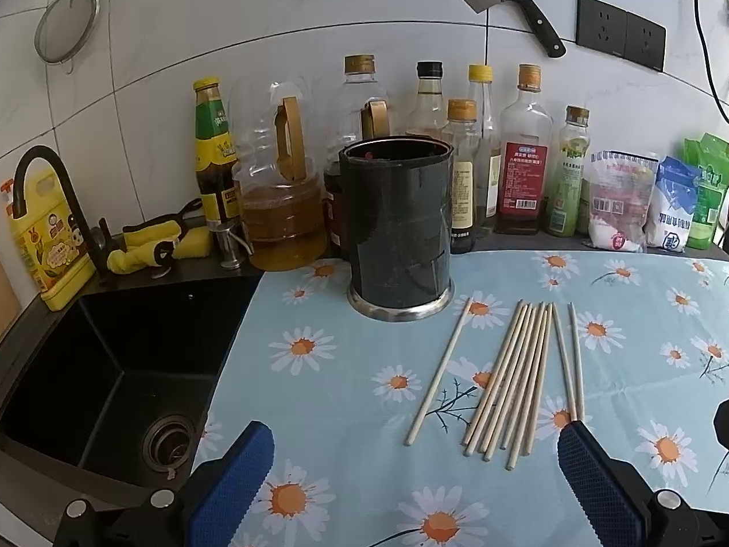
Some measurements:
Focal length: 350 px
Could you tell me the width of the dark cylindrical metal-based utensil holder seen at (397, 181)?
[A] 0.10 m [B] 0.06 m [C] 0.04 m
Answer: A
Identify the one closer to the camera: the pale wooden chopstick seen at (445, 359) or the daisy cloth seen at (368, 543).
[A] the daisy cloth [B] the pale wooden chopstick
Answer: A
